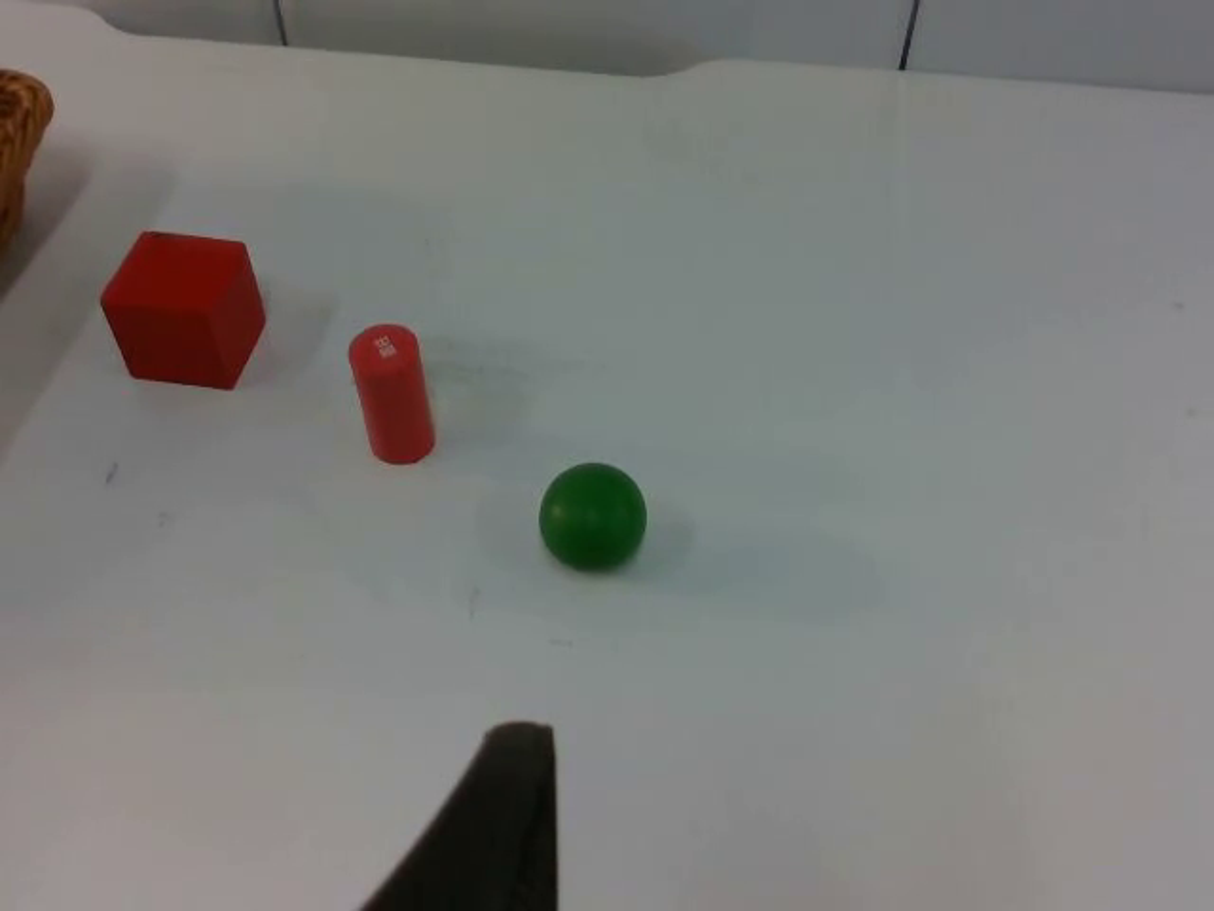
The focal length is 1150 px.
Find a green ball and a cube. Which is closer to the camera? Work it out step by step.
Green ball: pixel (592, 517), depth ≈ 45.1 cm
Cube: pixel (184, 310), depth ≈ 50.4 cm
Compare the depths: 45.1 < 50.4
Closer: green ball
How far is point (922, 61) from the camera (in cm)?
71.8
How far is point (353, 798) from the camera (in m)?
0.410
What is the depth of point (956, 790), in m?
0.413
